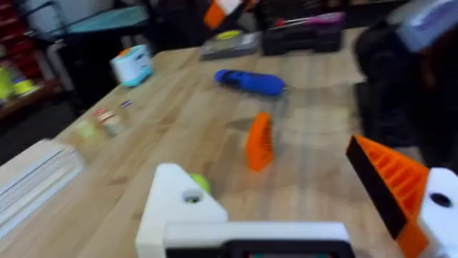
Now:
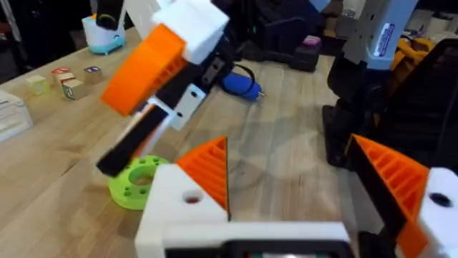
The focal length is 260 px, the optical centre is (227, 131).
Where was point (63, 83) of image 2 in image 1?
[104, 122]
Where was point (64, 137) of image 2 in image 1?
[111, 172]
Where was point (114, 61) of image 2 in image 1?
[145, 90]
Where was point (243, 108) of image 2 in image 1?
[269, 106]
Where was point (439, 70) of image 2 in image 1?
out of view
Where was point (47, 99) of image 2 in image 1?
[94, 140]
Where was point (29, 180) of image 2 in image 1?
[88, 217]
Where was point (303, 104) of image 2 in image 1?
[332, 86]
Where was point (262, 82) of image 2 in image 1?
[287, 75]
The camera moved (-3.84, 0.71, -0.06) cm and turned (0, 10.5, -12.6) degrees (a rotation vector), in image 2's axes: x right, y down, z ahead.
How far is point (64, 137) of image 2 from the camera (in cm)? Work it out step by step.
Same point in image 1: (111, 172)
Lens distortion: small
Without the rotation = (111, 172) rotated by (0, -10.5, 12.6) degrees = (41, 142)
Disparity in x = 41 - 64 = -23 px
Pixels from centre = 41 - 227 = -186 px
Depth = (focal length · move right - pixels from centre · move ahead) / disparity = (260 · (-3.84) - (-186) · (-0.06)) / (-23) = (-998.4 - 11.16) / (-23) = -1009.56 / (-23) = 43.9 cm
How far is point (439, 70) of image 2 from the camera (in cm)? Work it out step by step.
Same point in image 1: out of view, so can't triangulate
Depth by eye ≈ 108.1 cm
